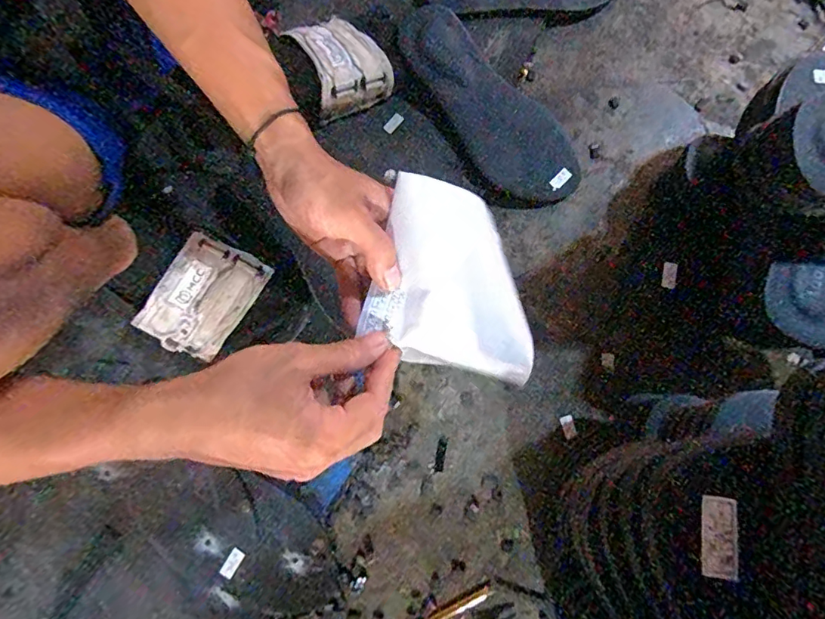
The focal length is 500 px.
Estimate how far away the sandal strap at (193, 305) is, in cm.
47.9
